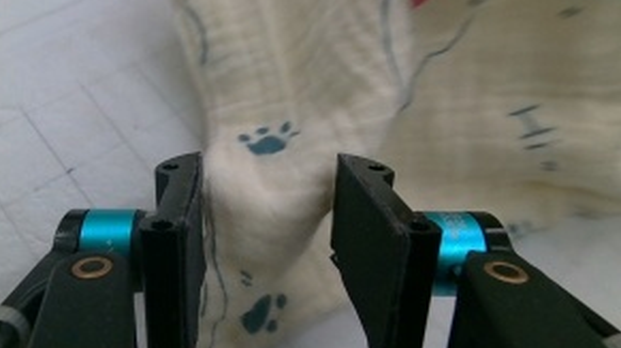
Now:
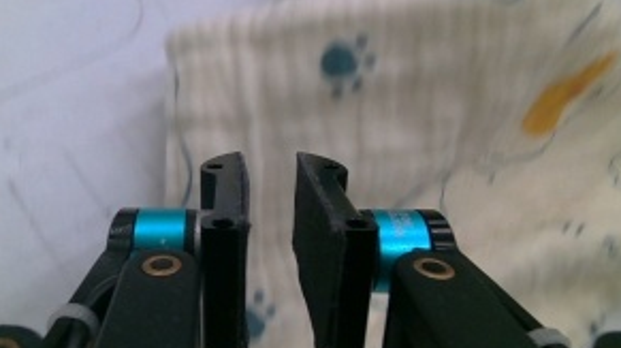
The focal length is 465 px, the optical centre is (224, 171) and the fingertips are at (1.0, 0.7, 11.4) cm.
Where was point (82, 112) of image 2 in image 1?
[42, 68]
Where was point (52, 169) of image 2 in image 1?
[9, 127]
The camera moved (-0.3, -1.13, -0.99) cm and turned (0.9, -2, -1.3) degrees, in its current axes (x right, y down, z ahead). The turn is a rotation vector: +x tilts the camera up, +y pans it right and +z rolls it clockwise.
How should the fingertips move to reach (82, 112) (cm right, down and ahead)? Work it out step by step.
Same point in image 1: (42, 68)
Lens distortion: small
With the camera's turn undone = (42, 68) rotated by (-0.9, 2, 1.3) degrees = (63, 73)
Shift in y = 73 − 112 = -39 px
Pixels from centre = 73 − 171 = -98 px
Depth = (focal length × move down − pixels from centre × move ahead) ÷ shift = (465 × (-1.13) − (-98) × (-0.99)) ÷ (-39) = (-525.45 − 97.02) ÷ (-39) = -622.47 ÷ (-39) = 16.0 cm
Right of the camera = (x − centre x) × depth ÷ focal length = (82 − 224) × 16.0 ÷ 465 = -4.9 cm
Down from the camera = (y − centre y) × depth ÷ focal length = (112 − 171) × 16.0 ÷ 465 = -2.0 cm
From the fingertips = (right, down, depth) − fingertips = (-4.9, -2.0, 16.0) − (1.0, 0.7, 11.4) = (-5.9, -2.7, 4.6) cm
Between the fingers? no
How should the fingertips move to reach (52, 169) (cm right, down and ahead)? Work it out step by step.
Same point in image 1: (9, 127)
Lens distortion: small
With the camera's turn undone = (9, 127) rotated by (-0.9, 2, 1.3) degrees = (30, 130)
Shift in y = 130 − 169 = -39 px
Pixels from centre = 130 − 171 = -41 px
Depth = (focal length × move down − pixels from centre × move ahead) ÷ shift = (465 × (-1.13) − (-41) × (-0.99)) ÷ (-39) = (-525.45 − 40.59) ÷ (-39) = -566.04 ÷ (-39) = 14.5 cm
Right of the camera = (x − centre x) × depth ÷ focal length = (52 − 224) × 14.5 ÷ 465 = -5.4 cm
Down from the camera = (y − centre y) × depth ÷ focal length = (169 − 171) × 14.5 ÷ 465 = -0.1 cm
From the fingertips = (right, down, depth) − fingertips = (-5.4, -0.1, 14.5) − (1.0, 0.7, 11.4) = (-6.4, -0.8, 3.1) cm
Between the fingers? no
